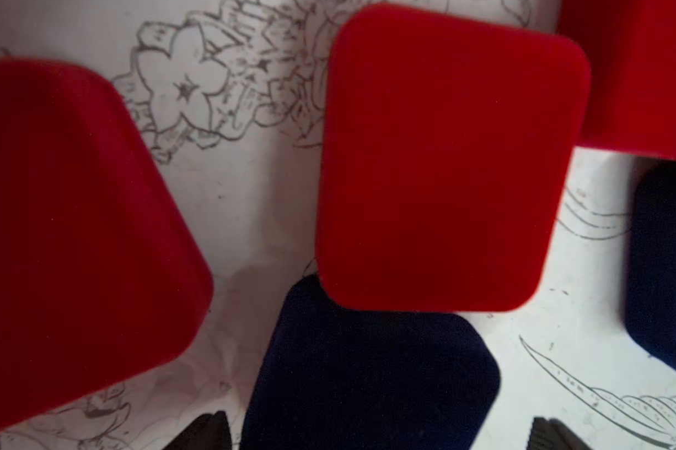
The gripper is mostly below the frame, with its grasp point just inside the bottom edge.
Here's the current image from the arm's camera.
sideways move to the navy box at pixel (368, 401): left: 0.4 cm
